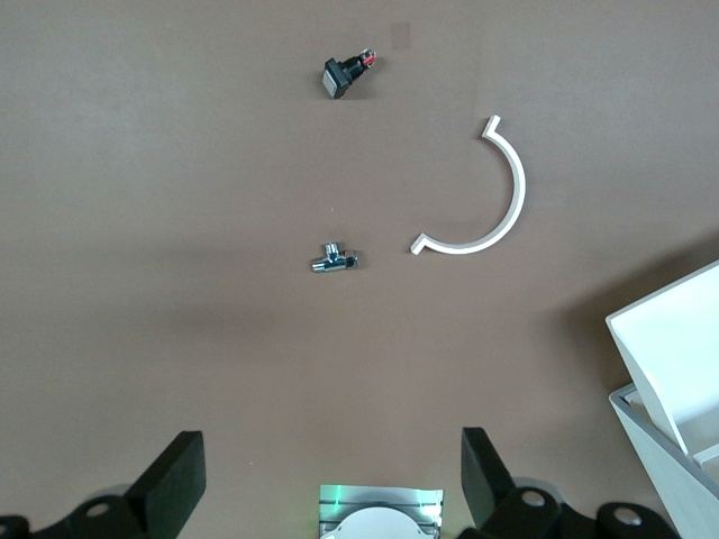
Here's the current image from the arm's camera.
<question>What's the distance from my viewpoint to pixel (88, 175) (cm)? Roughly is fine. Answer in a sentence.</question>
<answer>Pixel (88, 175) lies at roughly 56 cm from the camera.</answer>
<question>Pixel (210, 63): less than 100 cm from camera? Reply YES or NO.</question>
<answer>YES.</answer>
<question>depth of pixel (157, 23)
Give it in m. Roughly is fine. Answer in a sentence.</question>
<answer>From the lens, pixel (157, 23) is about 0.52 m away.</answer>
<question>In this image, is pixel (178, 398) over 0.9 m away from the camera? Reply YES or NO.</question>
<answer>NO.</answer>
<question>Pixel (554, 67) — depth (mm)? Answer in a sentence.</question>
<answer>From where the picture was taken, pixel (554, 67) is about 520 mm away.</answer>
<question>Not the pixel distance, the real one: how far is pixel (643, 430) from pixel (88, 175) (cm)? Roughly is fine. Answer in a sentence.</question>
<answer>The actual distance between pixel (643, 430) and pixel (88, 175) is close to 78 cm.</answer>
